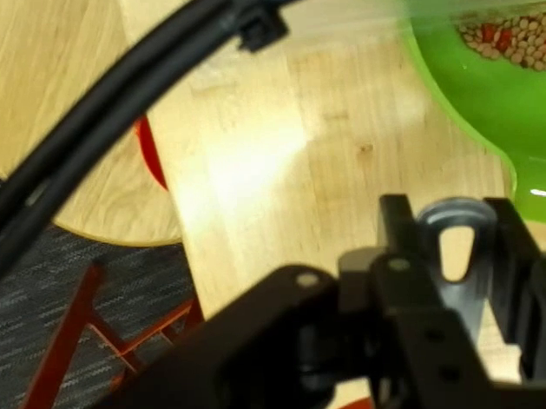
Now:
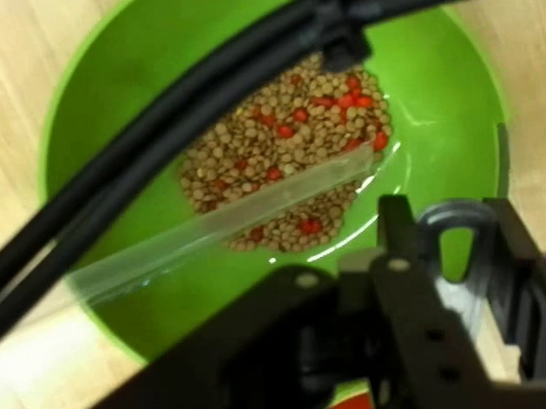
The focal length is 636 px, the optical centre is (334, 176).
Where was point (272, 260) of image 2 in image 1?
[509, 74]
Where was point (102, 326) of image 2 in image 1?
[420, 55]
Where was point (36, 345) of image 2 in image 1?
[243, 127]
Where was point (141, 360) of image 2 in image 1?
[445, 102]
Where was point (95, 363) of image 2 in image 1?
[297, 158]
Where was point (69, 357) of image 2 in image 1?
[272, 147]
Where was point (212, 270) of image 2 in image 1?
[456, 68]
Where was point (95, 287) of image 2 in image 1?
[426, 10]
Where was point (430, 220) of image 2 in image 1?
on the gripper
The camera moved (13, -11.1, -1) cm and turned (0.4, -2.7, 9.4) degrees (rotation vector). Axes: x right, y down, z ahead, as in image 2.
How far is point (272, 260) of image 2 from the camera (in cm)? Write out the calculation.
Match in image 1: (509, 74)
Lens distortion: small
Without the rotation = (509, 74) rotated by (-0.4, 2.7, -9.4) degrees = (522, 47)
Disparity in x = 522 - 272 = 250 px
Pixels from centre = 522 - 334 = 188 px
Depth = (focal length × move right - pixels from centre × move ahead) / disparity = (636 × 13 - 188 × (-1)) / 250 = (8268 - (-188)) / 250 = 8456 / 250 = 33.8 cm
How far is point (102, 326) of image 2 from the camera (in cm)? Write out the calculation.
Match in image 1: (420, 55)
Lens distortion: small
Without the rotation = (420, 55) rotated by (-0.4, 2.7, -9.4) degrees = (430, 44)
Disparity in x = 430 - 102 = 328 px
Pixels from centre = 430 - 334 = 96 px
Depth = (focal length × move right - pixels from centre × move ahead) / disparity = (636 × 13 - 96 × (-1)) / 328 = (8268 - (-96)) / 328 = 8364 / 328 = 25.5 cm
